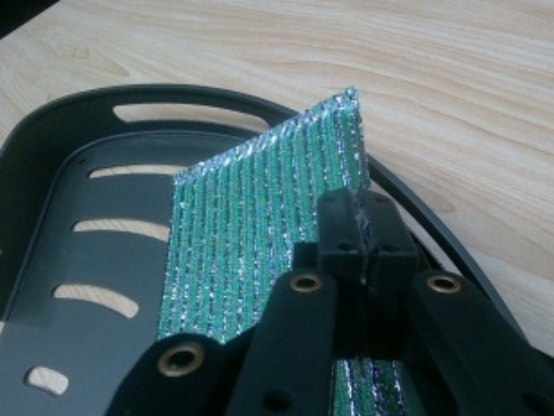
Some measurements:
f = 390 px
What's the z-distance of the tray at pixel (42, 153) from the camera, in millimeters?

254

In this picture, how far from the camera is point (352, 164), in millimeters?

124

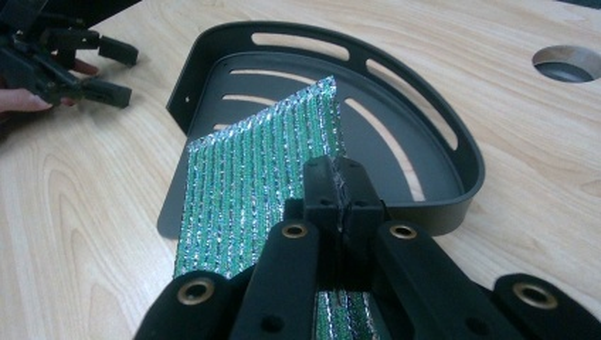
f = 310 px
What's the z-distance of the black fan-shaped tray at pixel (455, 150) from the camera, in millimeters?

206

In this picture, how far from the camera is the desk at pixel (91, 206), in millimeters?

261

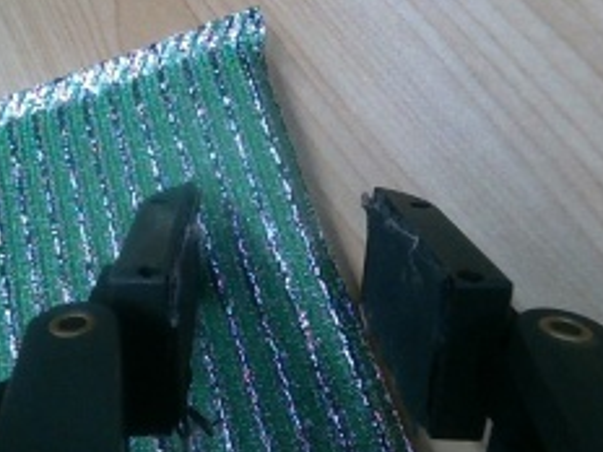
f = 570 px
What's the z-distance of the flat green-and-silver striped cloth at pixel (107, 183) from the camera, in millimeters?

117

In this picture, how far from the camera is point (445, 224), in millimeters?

87

